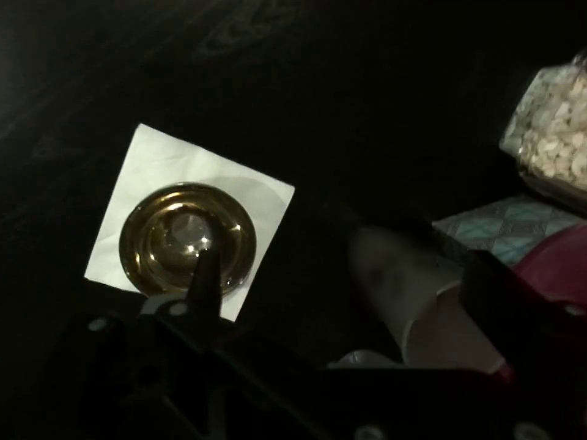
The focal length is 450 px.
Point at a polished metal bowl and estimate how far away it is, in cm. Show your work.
Position in the image: (188, 219)
Edges: (120, 239), (255, 238)
Apparent span = sqrt((255 - 120)^2 + (239 - 238)^2) = 135 px
Actual span: about 12.4 cm
Depth = focal length * actual span / apparent span = 450 * 12.4 / 135 = 41.3 cm
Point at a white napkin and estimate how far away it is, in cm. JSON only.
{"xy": [166, 161], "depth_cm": 42.9}
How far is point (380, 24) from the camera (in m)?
0.422
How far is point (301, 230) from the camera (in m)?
0.478
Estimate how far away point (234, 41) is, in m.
0.408
